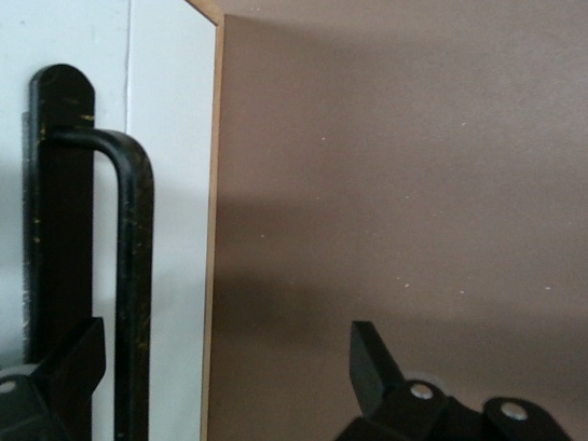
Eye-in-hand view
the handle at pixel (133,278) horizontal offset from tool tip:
28 mm to the left.
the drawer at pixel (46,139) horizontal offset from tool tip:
56 mm to the left.
